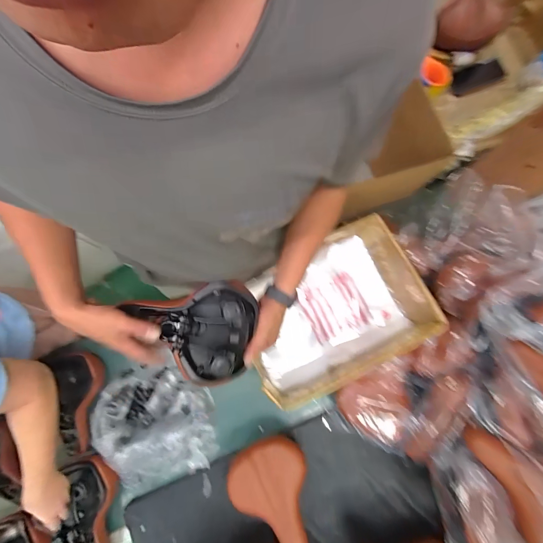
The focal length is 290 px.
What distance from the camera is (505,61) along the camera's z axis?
0.884 meters

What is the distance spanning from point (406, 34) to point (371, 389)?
679mm

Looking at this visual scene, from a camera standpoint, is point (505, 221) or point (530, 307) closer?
point (530, 307)

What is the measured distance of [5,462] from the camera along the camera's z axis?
2.282ft

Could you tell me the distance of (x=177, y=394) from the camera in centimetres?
76.7

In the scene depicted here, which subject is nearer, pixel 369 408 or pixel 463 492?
pixel 463 492

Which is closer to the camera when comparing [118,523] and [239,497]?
[239,497]

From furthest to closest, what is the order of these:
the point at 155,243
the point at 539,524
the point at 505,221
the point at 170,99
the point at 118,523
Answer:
the point at 118,523, the point at 505,221, the point at 539,524, the point at 155,243, the point at 170,99

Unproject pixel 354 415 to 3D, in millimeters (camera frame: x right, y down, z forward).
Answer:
(200, 348, 696)

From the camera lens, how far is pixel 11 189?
0.261 metres

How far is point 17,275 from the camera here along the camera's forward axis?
1103 millimetres

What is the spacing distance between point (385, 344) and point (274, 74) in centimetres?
62.0

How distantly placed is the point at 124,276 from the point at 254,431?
1191 mm

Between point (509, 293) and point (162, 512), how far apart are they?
0.953m

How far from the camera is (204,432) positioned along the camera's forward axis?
745 millimetres

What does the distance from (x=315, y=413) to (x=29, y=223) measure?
75.1 centimetres

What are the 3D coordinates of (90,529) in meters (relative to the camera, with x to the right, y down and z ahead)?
(-0.428, 0.611, 0.685)

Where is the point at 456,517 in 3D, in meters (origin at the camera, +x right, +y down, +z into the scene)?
(0.365, 0.486, 0.572)

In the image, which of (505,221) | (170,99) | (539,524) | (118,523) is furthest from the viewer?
(118,523)

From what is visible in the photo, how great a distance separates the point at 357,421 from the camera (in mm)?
693

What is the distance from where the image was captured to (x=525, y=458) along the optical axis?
0.545 m

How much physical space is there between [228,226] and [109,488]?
30.56 inches

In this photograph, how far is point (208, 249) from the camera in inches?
14.46
